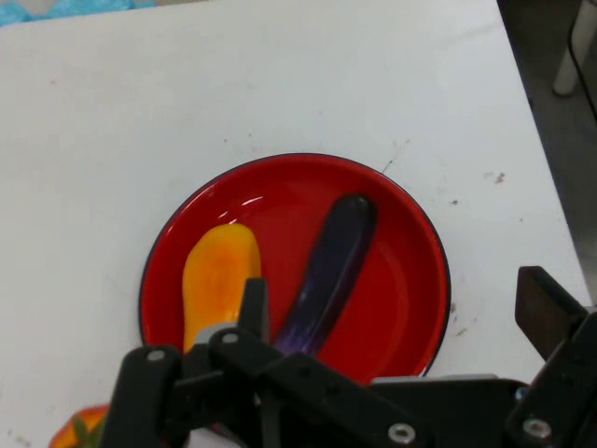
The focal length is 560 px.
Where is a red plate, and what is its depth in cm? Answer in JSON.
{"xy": [388, 330], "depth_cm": 43.5}
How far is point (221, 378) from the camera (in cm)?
12.7
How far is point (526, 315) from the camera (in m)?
0.17
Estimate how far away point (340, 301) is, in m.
0.42
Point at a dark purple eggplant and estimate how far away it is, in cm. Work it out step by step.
Pixel: (337, 259)
Opposite edges: (307, 267), (353, 285)
Apparent size = √((353 - 307)² + (285 - 267)²) = 49 px
Real size ≈ 3.8 cm
Distance = focal length · real size / apparent size = 560 · 3.8 / 49 = 43.4 cm
